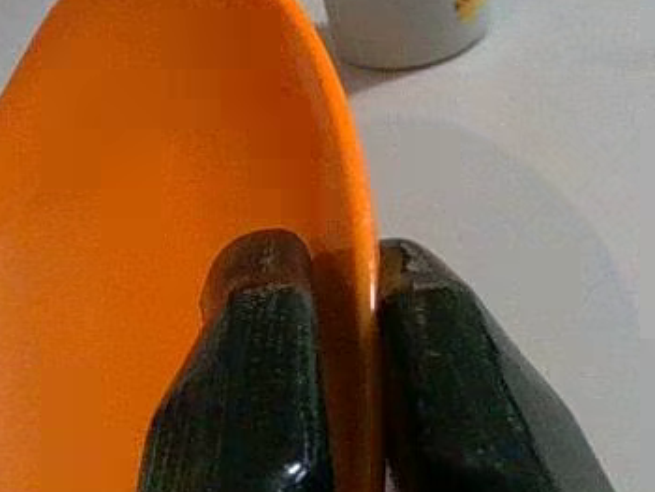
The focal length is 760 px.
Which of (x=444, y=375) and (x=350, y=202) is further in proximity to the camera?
(x=350, y=202)

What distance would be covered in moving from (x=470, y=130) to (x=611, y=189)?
61mm

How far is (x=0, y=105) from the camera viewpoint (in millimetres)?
216

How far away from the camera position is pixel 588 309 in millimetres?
210

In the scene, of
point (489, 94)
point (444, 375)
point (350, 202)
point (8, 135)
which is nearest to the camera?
point (444, 375)

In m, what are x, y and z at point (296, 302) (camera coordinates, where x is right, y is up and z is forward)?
(-0.003, -0.005, 0.074)

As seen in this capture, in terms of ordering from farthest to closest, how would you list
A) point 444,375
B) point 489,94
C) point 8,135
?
point 489,94, point 8,135, point 444,375

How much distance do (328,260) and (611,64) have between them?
9.53 inches

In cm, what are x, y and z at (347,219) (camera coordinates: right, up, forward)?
(0.2, 0.3, 9.0)

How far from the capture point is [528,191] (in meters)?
0.254

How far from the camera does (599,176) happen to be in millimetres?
251

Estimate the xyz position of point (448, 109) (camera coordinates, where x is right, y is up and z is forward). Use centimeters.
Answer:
(4.8, 5.4, 30.0)

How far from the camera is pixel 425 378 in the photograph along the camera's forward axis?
0.069m

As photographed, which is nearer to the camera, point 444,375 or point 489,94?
point 444,375

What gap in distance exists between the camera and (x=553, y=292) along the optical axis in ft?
0.715

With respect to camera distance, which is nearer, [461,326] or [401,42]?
[461,326]

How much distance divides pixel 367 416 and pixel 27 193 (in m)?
0.167

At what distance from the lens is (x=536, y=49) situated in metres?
0.317

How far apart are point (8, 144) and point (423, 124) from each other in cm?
15.5

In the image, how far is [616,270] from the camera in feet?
0.719

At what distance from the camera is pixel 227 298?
77 millimetres

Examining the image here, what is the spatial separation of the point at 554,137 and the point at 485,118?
2.9 cm
